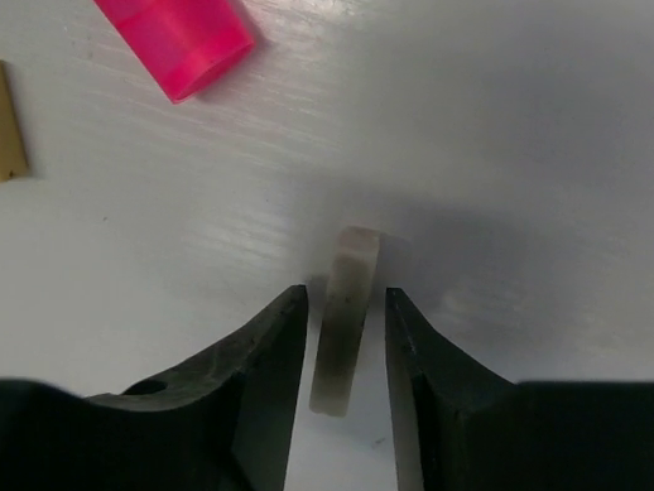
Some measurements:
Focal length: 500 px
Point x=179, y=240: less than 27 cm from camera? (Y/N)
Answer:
Y.
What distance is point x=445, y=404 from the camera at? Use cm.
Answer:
6.2 cm.
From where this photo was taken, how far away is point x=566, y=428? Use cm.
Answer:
3.1 cm.
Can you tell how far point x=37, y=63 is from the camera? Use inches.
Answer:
5.4 in.
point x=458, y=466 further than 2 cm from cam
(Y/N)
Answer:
Y.
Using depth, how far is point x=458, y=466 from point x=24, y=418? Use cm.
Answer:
4.0 cm.
